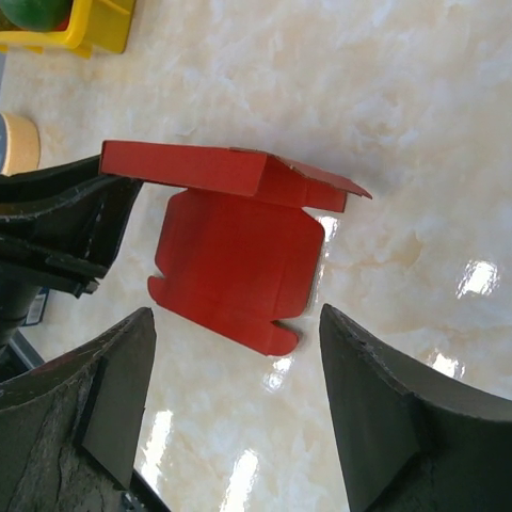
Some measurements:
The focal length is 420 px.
Tell me how far the end effector's fingertips are from the green fruit at (31, 15). Roughly is fine. Don't use digits.
thirty-seven centimetres
